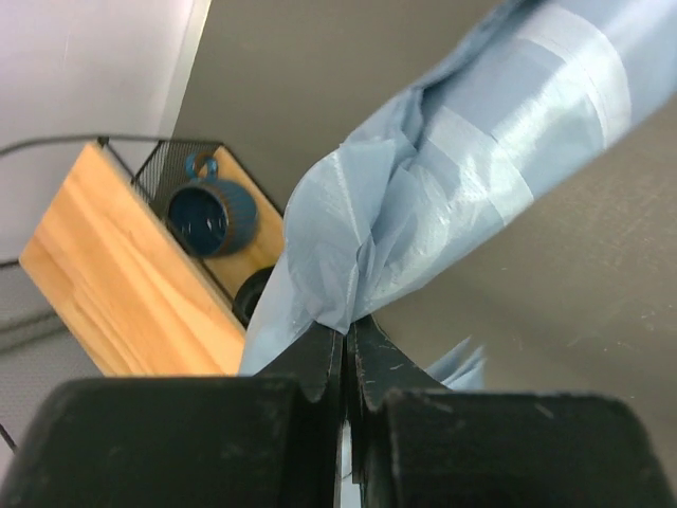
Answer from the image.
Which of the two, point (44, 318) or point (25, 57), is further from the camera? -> point (44, 318)
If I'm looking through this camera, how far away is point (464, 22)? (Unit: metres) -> 0.358 m
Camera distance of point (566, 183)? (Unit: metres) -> 0.355 m
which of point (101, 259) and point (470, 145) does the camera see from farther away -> point (101, 259)
